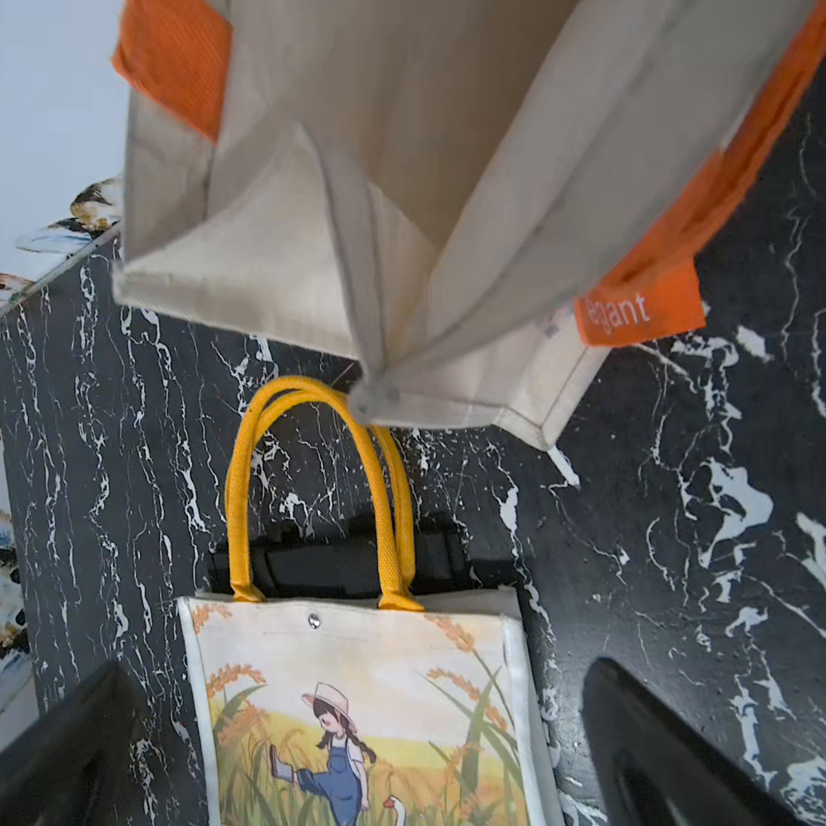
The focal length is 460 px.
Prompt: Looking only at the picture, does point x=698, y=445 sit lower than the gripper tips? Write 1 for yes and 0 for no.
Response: 0

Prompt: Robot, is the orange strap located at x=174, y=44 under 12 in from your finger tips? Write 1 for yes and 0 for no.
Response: 1

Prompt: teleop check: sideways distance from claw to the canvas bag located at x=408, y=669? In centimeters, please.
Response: right 3

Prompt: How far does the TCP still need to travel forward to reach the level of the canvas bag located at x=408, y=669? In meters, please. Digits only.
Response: 0.16

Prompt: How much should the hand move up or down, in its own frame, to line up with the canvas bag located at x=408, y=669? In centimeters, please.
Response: down 21

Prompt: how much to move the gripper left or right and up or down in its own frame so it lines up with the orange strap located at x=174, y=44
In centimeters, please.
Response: left 6, up 12

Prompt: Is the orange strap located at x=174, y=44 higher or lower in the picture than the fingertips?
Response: higher

